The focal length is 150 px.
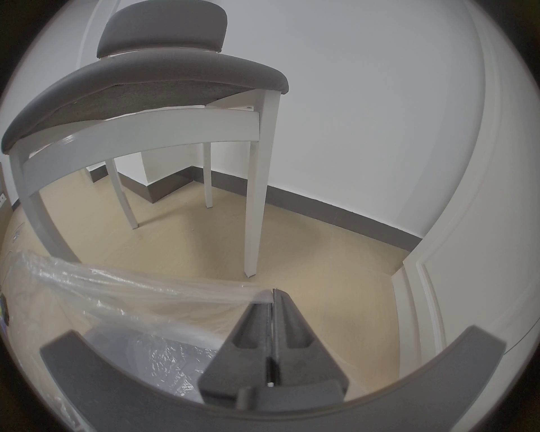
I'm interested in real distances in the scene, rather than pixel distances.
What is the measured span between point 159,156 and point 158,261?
47.2 centimetres

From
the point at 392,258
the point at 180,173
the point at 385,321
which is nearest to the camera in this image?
the point at 385,321

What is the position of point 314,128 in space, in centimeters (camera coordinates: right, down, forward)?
(16.0, -31.6, 46.1)

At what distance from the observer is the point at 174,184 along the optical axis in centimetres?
66.5

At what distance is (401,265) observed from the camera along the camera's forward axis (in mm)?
476

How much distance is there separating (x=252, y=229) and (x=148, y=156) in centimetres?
59.9

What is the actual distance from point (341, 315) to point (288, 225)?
1.228 feet

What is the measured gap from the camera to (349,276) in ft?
1.41

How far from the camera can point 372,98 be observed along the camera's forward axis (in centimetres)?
33.3

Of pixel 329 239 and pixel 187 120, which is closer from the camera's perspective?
pixel 187 120

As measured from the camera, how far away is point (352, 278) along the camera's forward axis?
1.397 ft

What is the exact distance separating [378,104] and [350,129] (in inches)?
5.52

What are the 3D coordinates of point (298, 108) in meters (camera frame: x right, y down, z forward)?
(0.101, -0.385, 0.440)

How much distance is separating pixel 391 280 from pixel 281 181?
605 millimetres

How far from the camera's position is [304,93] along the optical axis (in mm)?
403

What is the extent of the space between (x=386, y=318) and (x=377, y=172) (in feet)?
1.65

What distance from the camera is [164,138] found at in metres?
0.12

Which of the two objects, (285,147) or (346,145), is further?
(285,147)

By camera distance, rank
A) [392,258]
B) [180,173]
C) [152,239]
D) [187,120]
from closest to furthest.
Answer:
[187,120] < [152,239] < [392,258] < [180,173]

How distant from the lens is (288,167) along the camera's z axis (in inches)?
22.76

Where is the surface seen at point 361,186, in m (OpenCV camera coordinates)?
(0.361, -0.120, 0.508)

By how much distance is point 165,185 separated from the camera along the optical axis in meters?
0.61

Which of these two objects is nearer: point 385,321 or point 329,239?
point 385,321
